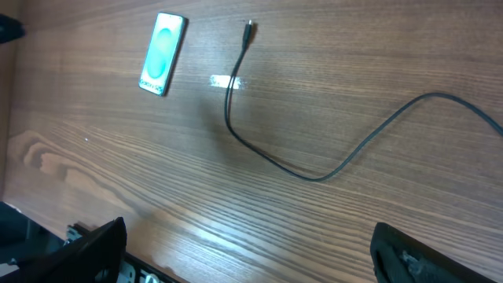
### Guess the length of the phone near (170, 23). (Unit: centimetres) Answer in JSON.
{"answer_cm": 14.2}

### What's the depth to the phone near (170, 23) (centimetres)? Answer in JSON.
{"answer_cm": 45.4}

